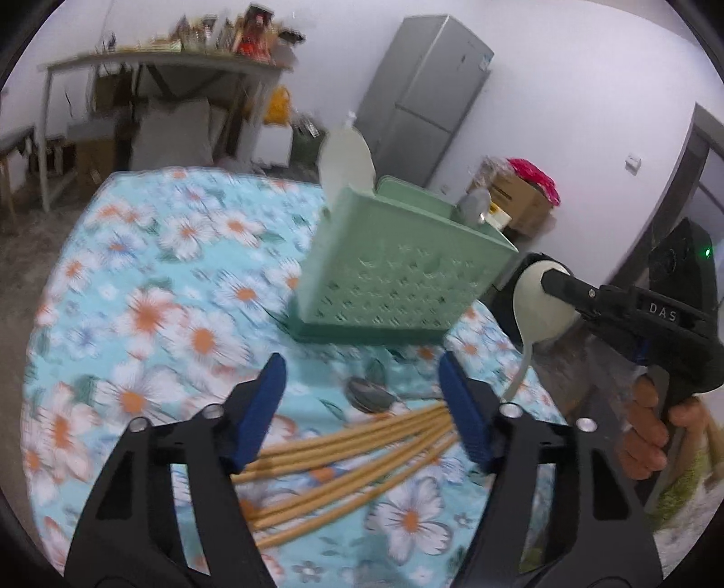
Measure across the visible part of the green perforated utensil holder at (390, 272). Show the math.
Real span ≈ 15.7 cm
Edge pixels: (374, 344), (434, 196)
Span in pixels = √((434 − 374)² + (344 − 196)²) = 160 px
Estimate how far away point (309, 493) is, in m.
0.139
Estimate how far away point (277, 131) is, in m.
1.627
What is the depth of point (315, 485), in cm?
14.6
